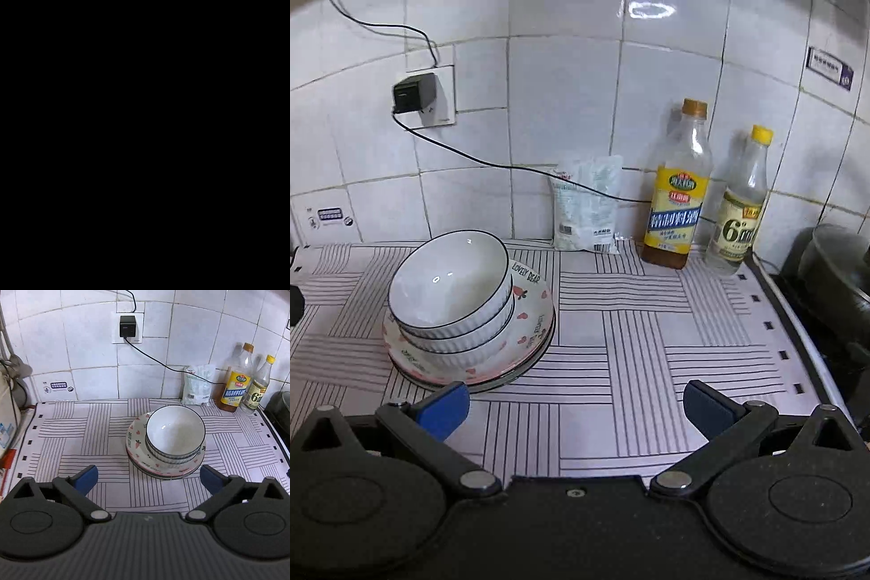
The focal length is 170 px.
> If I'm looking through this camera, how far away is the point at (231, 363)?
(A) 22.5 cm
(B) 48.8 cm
B
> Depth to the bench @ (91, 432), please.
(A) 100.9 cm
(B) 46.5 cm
B
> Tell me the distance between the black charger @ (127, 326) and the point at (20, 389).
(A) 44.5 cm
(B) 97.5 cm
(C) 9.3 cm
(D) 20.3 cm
A
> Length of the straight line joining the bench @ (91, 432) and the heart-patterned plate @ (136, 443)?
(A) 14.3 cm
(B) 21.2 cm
A
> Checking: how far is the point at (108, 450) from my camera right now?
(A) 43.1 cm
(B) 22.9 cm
A
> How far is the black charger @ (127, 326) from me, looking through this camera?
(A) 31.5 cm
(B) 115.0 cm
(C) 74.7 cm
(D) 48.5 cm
A
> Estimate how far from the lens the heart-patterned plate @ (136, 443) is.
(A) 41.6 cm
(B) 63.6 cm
A
